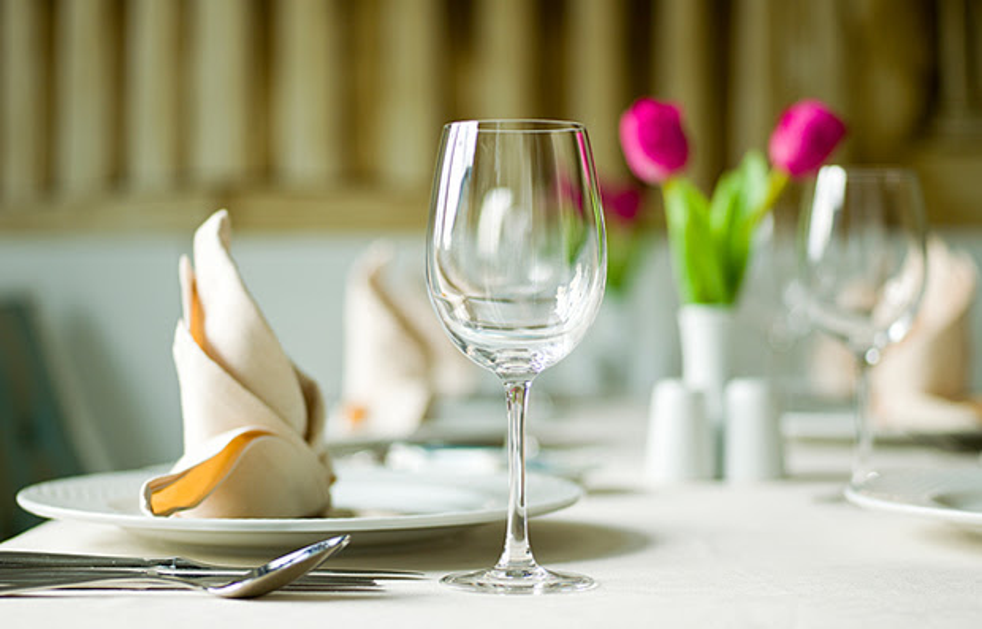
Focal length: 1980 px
What is the true 3D distance from the spot at x=513, y=363 to the white dinner plate at x=355, y=506, in m? Return JSON.
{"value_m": 0.21}
Is the gap between the camera and the cream folded napkin at x=239, y=404 smaller than 2 metres? Return JSON.
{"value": true}
What's the camera-distance offset of the white pepper shaker at x=753, y=431 beyond the white dinner plate at x=355, y=506, in m? Return JSON.
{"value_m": 0.23}
Depth-wise, the empty wine glass at x=515, y=282 or the small white shaker at x=678, y=434: which comes first? Return JSON.
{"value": "empty wine glass"}
Compare the depth of the white ceramic vase and the spot at x=513, y=363; which is closer to the camera? Return JSON.
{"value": "spot at x=513, y=363"}
Verify: the spot at x=661, y=441 has smaller depth from the camera than the spot at x=540, y=333. Return JSON.
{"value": false}
